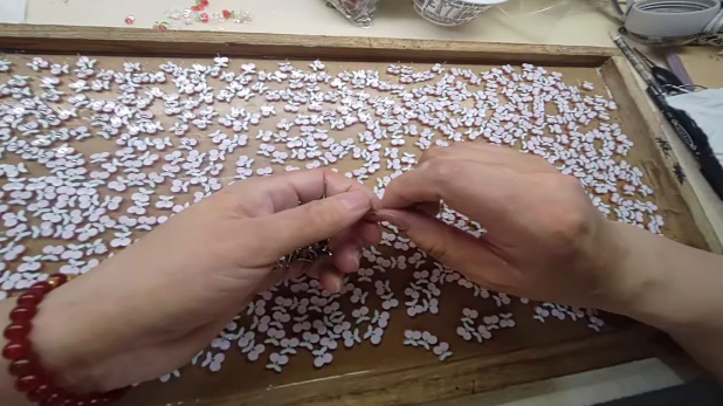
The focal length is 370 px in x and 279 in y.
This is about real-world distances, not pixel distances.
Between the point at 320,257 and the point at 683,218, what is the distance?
0.869 feet

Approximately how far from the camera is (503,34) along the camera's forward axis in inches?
11.37

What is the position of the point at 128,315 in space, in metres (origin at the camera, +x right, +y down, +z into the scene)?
(-0.069, 0.041, 0.127)

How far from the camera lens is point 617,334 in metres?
0.258

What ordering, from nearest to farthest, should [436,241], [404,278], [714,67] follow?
1. [436,241]
2. [404,278]
3. [714,67]

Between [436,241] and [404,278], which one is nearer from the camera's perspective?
[436,241]

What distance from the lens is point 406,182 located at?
0.149m

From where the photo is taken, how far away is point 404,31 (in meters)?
0.268

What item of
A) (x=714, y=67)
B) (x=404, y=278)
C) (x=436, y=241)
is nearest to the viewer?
(x=436, y=241)

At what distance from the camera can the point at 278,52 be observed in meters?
0.227

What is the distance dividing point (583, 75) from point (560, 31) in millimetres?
65

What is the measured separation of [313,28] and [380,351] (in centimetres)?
28.0

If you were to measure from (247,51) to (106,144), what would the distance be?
4.49 inches

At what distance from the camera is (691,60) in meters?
0.317

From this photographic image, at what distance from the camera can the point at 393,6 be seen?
0.268 m

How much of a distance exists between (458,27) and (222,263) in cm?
29.9

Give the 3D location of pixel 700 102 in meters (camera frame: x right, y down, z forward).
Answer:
(0.278, -0.107, 0.286)

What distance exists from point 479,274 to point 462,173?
60mm

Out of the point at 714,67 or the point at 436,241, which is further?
the point at 714,67

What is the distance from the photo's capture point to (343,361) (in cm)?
23.2

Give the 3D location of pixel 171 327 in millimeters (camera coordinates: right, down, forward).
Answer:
(-59, 48, 136)

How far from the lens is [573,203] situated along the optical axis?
13.7cm
